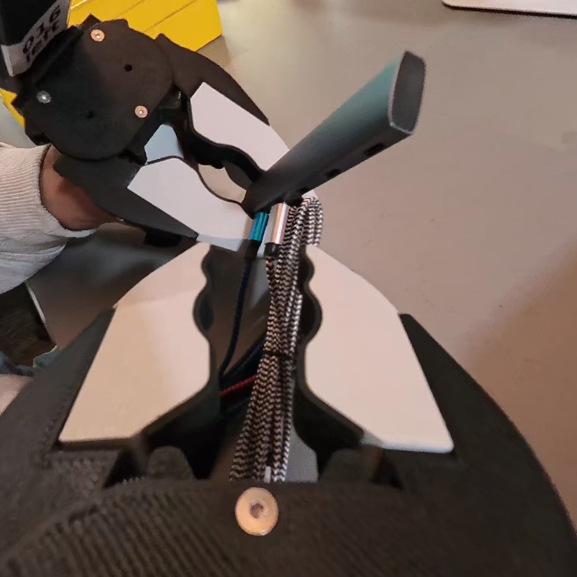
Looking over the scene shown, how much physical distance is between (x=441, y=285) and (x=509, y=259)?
1.54 inches

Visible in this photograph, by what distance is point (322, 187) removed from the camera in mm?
261

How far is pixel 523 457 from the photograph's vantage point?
0.224 feet

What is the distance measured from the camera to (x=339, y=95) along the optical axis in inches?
12.61

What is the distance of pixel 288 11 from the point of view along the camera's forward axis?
1.470 ft

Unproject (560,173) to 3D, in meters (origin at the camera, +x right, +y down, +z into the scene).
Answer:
(0.163, -0.072, 0.225)

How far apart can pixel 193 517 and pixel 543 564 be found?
5.0 centimetres

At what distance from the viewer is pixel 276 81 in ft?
1.174

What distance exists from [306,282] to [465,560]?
0.082 metres

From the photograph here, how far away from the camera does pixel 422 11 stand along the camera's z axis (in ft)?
1.209

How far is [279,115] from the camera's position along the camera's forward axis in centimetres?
32.3

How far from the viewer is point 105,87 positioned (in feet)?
0.499

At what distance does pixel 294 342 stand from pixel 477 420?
0.294 feet

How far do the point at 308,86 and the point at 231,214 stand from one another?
0.788ft

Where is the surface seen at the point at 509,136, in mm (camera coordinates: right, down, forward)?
(150, -106, 250)

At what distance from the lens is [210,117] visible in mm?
171

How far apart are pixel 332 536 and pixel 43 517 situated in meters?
0.043

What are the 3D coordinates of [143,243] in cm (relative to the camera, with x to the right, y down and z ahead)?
(-11.7, -3.8, 26.8)
